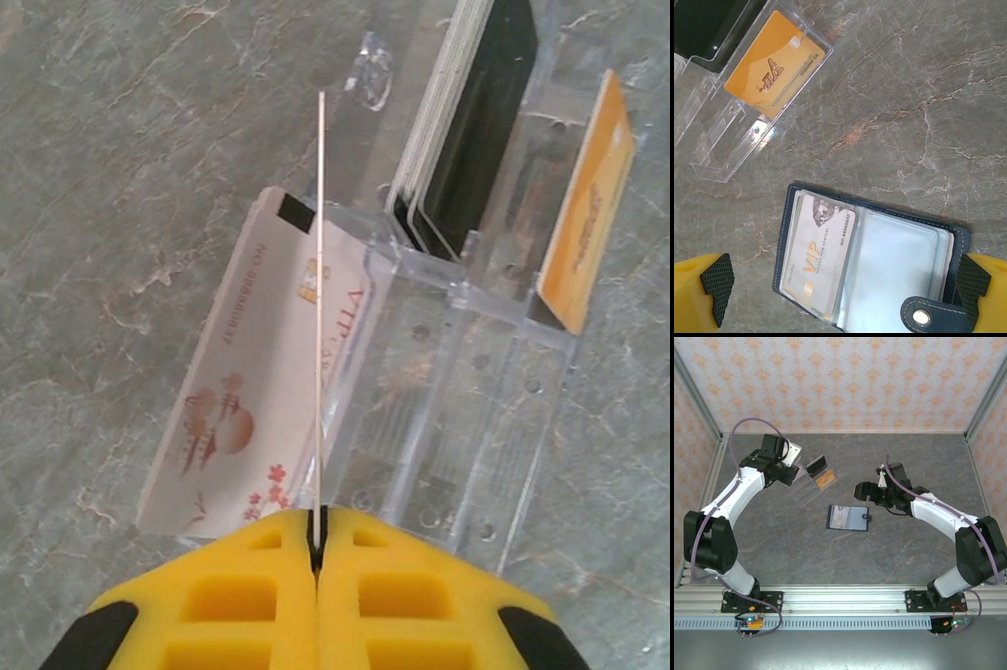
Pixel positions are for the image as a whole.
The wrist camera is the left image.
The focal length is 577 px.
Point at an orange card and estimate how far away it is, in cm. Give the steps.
Position in the image: (587, 202)
Opposite edges: (556, 317), (622, 92)
Size in pixels = sqrt((622 - 556)^2 + (317 - 92)^2) = 234 px
Real size: about 8.8 cm
Depth = focal length * real size / size in pixels = 577 * 8.8 / 234 = 21.7 cm
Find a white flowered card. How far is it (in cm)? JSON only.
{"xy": [250, 399], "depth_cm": 15.4}
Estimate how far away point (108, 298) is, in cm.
27.2
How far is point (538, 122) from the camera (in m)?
0.251
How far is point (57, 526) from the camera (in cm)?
25.9
